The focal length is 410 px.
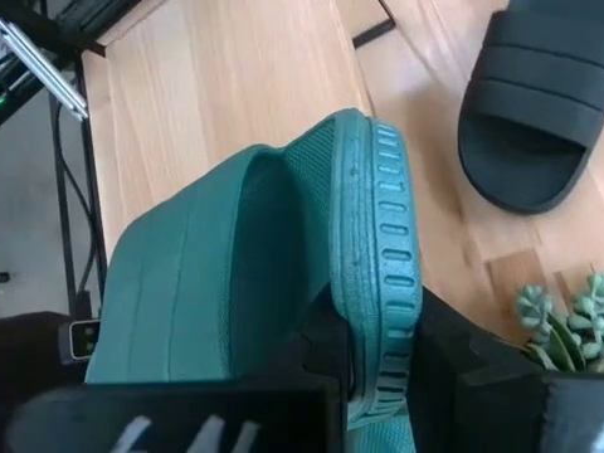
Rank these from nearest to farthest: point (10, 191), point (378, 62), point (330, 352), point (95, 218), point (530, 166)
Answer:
point (330, 352), point (530, 166), point (378, 62), point (95, 218), point (10, 191)

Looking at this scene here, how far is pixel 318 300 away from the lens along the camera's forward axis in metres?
0.090

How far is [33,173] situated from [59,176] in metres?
0.275

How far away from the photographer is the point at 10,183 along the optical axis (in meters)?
2.518

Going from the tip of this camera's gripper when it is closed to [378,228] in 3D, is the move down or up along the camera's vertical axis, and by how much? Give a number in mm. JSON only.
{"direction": "up", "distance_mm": 19}

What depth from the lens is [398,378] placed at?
3.37 inches

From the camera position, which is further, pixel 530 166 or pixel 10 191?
pixel 10 191

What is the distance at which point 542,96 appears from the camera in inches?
9.62

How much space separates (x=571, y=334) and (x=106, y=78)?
623 millimetres

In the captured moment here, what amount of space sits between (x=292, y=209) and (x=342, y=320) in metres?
0.064

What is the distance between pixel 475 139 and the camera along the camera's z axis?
0.964 feet

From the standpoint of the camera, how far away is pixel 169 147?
0.937 ft

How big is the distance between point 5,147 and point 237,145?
2925mm

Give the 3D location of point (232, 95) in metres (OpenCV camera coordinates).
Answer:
(-0.043, -0.081, 0.257)

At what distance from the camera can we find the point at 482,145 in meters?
0.291

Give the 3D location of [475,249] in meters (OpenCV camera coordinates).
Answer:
(0.135, 0.018, 0.308)

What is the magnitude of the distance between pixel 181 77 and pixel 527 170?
0.815ft

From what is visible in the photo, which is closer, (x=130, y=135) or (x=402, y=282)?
(x=402, y=282)

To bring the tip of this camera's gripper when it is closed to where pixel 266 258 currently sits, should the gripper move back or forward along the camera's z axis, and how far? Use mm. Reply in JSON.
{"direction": "forward", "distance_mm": 30}

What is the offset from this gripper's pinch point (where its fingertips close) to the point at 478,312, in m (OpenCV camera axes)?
(0.117, 0.047, 0.195)

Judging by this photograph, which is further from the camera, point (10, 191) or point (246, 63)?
point (10, 191)

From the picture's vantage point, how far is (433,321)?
0.077 m

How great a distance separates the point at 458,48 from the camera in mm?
333

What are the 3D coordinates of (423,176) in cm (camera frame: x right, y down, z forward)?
(10.2, -4.2, 33.4)

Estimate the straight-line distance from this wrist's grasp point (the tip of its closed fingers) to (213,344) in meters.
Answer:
0.048

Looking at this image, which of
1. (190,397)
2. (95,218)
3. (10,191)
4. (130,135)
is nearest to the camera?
(190,397)

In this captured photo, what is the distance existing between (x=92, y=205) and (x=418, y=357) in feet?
1.948
